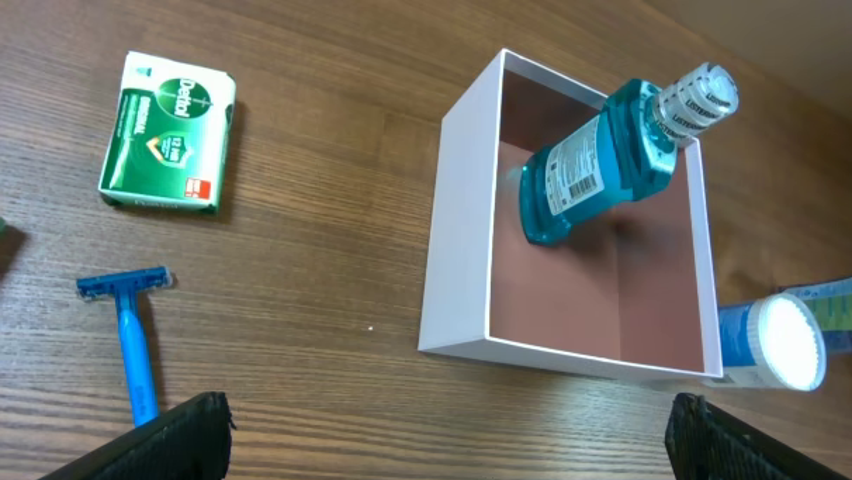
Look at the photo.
**Question:** Panning which way, right or left, would bring the green box near (x=163, y=166) through the centre of the view before it exits?
**Answer:** Left.

**Question:** If the blue razor near (x=120, y=286) were moved across to the opposite side of the gripper, which way would it go in the image, right or left?
**Answer:** Right.

**Question:** In which direction, left or right, would the blue razor near (x=120, y=286) travel across the frame if it were brought toward the middle?
**Answer:** Right.

